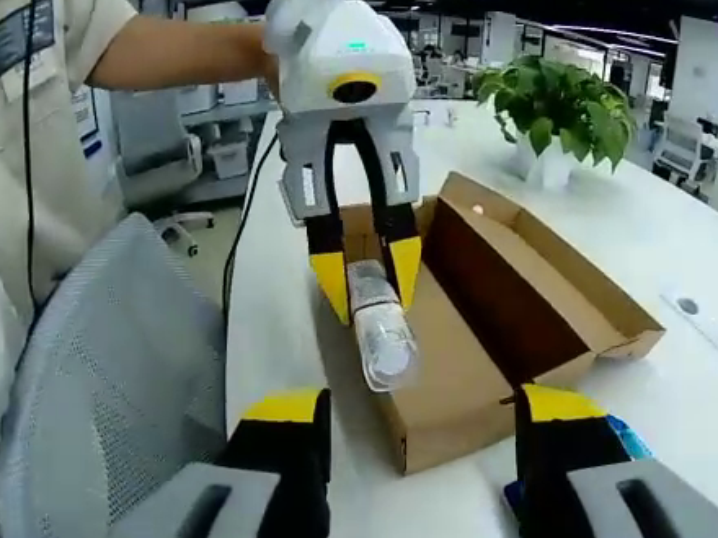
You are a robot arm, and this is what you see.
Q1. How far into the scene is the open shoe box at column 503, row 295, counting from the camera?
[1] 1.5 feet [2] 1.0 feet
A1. 2

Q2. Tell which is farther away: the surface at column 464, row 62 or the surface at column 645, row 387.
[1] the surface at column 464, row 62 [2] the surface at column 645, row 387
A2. 1

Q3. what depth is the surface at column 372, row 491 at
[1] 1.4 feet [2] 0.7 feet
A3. 2

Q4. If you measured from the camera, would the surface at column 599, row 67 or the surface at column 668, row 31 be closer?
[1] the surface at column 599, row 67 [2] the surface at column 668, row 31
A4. 2

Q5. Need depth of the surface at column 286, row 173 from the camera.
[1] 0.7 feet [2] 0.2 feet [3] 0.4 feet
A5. 1

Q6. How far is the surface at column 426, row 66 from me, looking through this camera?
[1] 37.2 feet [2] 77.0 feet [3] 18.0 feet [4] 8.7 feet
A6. 3

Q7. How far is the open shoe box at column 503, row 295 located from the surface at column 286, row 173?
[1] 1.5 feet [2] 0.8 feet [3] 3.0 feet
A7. 2

